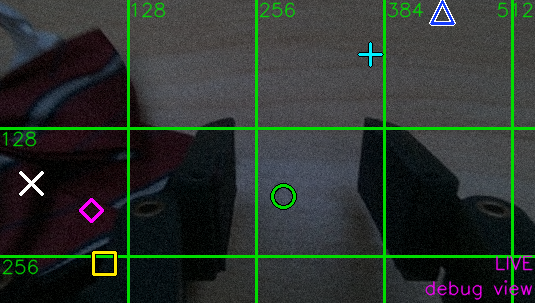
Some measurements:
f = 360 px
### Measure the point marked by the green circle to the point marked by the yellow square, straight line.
7.0 centimetres

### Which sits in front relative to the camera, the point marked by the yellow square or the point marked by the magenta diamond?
the point marked by the yellow square

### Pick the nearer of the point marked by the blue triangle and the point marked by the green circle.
the point marked by the green circle

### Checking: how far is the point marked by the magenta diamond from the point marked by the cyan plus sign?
11.7 centimetres

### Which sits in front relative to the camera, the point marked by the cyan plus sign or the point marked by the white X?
the point marked by the white X

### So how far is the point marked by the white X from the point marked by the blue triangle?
17.0 centimetres

